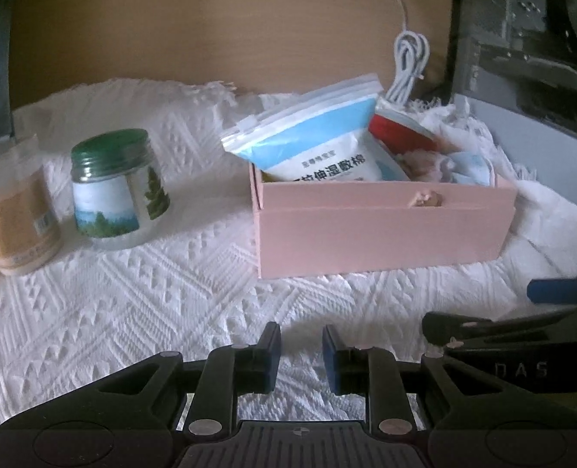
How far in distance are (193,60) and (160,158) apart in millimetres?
145

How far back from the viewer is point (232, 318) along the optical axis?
0.568 ft

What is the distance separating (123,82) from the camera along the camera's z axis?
329 millimetres

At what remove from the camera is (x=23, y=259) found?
18.9 cm

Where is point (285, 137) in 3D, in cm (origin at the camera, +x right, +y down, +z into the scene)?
(-0.2, -5.5, 17.9)

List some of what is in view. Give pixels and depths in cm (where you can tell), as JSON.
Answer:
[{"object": "tan bottle", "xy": [12, 217]}, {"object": "green-lidded jar", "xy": [120, 189], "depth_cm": 21.6}]

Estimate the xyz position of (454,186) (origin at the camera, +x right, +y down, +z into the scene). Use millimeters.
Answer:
(108, -33, 193)

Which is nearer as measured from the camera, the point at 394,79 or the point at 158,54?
the point at 158,54

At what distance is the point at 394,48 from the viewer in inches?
15.69

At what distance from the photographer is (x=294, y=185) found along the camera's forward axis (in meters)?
0.18

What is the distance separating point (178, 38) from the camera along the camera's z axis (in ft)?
1.15

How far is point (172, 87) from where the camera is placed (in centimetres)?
35.2

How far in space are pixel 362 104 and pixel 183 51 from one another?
12.20 inches

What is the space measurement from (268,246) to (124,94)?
0.29 meters

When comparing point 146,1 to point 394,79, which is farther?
point 394,79

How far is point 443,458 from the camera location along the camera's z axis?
45 millimetres

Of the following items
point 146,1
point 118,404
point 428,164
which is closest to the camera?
point 118,404

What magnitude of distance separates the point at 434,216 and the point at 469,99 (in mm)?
259
